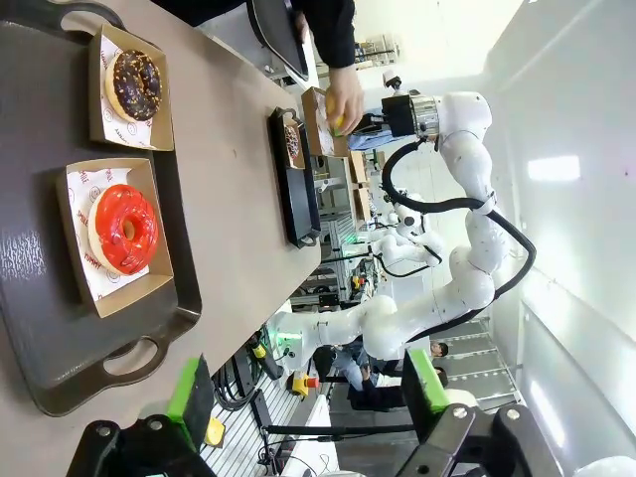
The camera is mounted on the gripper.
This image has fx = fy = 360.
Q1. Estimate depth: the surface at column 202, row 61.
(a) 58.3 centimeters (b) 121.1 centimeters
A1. (a)

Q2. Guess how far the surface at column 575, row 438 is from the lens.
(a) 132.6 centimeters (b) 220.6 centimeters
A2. (b)

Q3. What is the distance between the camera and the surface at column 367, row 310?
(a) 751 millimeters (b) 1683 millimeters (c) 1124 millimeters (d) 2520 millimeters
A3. (c)

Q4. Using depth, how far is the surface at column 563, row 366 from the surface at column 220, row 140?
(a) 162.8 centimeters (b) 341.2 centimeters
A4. (b)

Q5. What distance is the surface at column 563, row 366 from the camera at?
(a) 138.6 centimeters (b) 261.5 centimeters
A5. (b)

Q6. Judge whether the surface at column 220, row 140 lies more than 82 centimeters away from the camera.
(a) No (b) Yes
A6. (a)

